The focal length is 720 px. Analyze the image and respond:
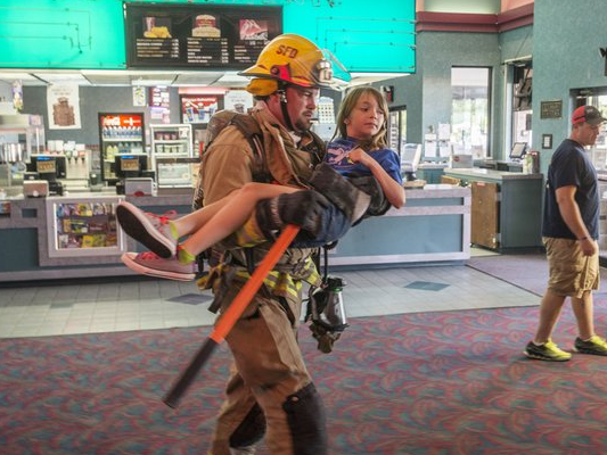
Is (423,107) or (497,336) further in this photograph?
(423,107)

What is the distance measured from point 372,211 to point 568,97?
676 centimetres

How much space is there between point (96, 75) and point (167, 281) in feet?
10.8

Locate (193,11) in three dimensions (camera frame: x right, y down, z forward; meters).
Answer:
(-1.24, -2.44, 8.21)

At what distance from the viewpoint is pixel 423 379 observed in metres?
4.42

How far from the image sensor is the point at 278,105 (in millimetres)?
2457

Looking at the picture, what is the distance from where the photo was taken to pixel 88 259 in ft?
23.9

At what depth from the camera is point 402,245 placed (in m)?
7.94

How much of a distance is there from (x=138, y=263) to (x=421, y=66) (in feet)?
33.6

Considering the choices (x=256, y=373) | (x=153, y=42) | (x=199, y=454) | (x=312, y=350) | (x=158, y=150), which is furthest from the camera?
(x=158, y=150)

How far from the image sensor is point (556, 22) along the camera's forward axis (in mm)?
8619

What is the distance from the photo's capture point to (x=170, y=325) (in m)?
5.73

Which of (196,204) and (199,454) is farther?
(199,454)

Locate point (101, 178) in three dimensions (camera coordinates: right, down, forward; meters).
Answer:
(-3.56, -0.88, 12.92)

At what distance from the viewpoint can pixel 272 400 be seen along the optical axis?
89.4 inches

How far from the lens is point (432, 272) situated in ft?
25.7

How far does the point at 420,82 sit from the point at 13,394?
9286mm

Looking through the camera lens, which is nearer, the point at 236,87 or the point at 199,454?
the point at 199,454

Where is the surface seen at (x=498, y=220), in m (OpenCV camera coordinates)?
(2.48, -0.09, 9.09)

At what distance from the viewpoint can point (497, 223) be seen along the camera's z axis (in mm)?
9099

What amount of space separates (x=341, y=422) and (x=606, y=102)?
5.84m

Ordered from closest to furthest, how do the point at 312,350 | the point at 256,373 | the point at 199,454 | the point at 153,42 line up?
the point at 256,373 → the point at 199,454 → the point at 312,350 → the point at 153,42

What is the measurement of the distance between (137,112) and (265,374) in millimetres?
14922
